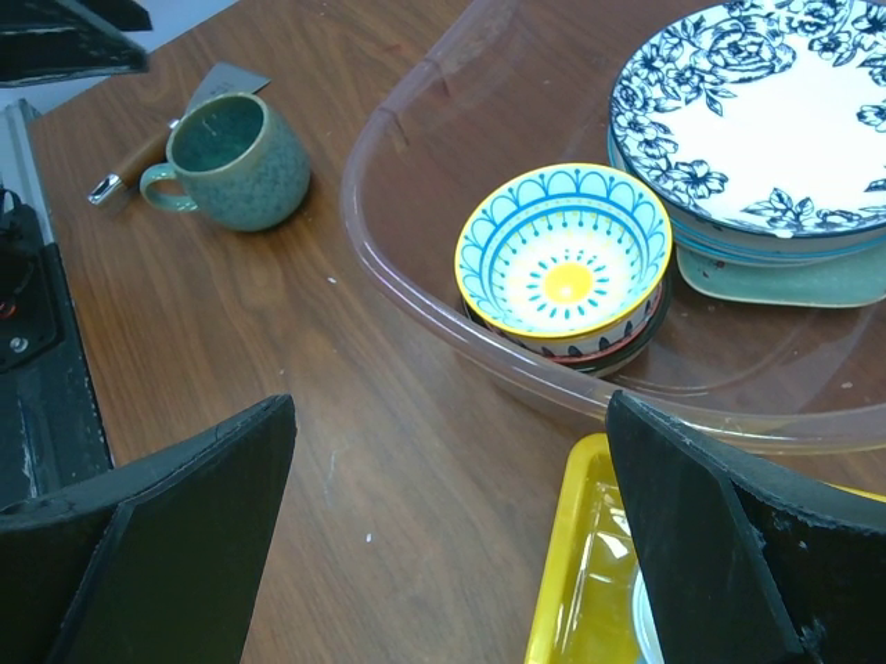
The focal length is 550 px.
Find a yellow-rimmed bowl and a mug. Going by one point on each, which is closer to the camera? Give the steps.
Yellow-rimmed bowl: at (564, 252), depth ≈ 35.9 cm
Mug: at (238, 162), depth ≈ 42.6 cm
Compare the depths: 35.9 < 42.6
Closer: yellow-rimmed bowl
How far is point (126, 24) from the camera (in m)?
0.367
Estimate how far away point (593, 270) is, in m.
0.347
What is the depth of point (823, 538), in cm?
6.2
